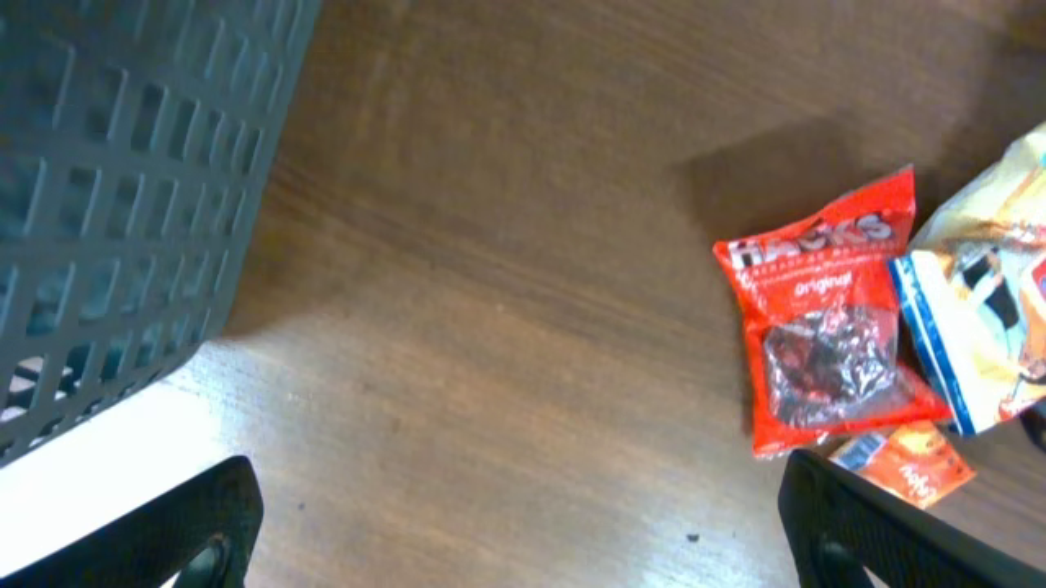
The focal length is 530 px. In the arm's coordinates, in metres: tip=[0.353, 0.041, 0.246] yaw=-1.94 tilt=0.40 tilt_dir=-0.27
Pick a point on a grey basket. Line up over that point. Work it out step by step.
Grey basket: at (147, 84)
Spot straight below the gripper: (539, 322)
Offset right in the image ≈ -0.146 m
Offset up in the image ≈ 0.104 m
Image right, in the arm's axes = (cos(yaw), sin(yaw)) = (cos(-1.94), sin(-1.94)) = (-0.361, -0.933)
Image up, in the arm's axes = (-sin(yaw), cos(yaw)) = (0.933, -0.361)
Move = offset right × image right + offset up × image up = -0.146 × (-0.361, -0.933) + 0.104 × (0.933, -0.361) = (0.150, 0.099) m
Goal = tip + move = (0.353, 0.041) + (0.150, 0.099) = (0.503, 0.140) m
Distance to move = √(0.150² + 0.099²) = 0.180 m
Already lined up (within 0.02 m)? 0.180 ≥ 0.02, so no
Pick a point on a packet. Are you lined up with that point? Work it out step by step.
Packet: at (971, 271)
Spot straight below the gripper: (539, 322)
Offset right in the image ≈ 0.238 m
Offset up in the image ≈ 0.039 m
Image right, in the arm's axes = (cos(yaw), sin(yaw)) = (cos(-1.94), sin(-1.94)) = (-0.361, -0.933)
Image up, in the arm's axes = (-sin(yaw), cos(yaw)) = (0.933, -0.361)
Move = offset right × image right + offset up × image up = 0.238 × (-0.361, -0.933) + 0.039 × (0.933, -0.361) = (-0.050, -0.236) m
Goal = tip + move = (0.353, 0.041) + (-0.050, -0.236) = (0.303, -0.195) m
Distance to move = √((-0.050)² + (-0.236)²) = 0.241 m
Lined up (within 0.02 m)? 0.241 ≥ 0.02, so no
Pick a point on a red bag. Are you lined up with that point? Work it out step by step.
Red bag: at (808, 275)
Spot straight below the gripper: (539, 322)
Offset right in the image ≈ 0.155 m
Offset up in the image ≈ 0.034 m
Image right, in the arm's axes = (cos(yaw), sin(yaw)) = (cos(-1.94), sin(-1.94)) = (-0.361, -0.933)
Image up, in the arm's axes = (-sin(yaw), cos(yaw)) = (0.933, -0.361)
Move = offset right × image right + offset up × image up = 0.155 × (-0.361, -0.933) + 0.034 × (0.933, -0.361) = (-0.024, -0.157) m
Goal = tip + move = (0.353, 0.041) + (-0.024, -0.157) = (0.329, -0.116) m
Distance to move = √((-0.024)² + (-0.157)²) = 0.159 m
Lined up (within 0.02 m)? 0.159 ≥ 0.02, so no
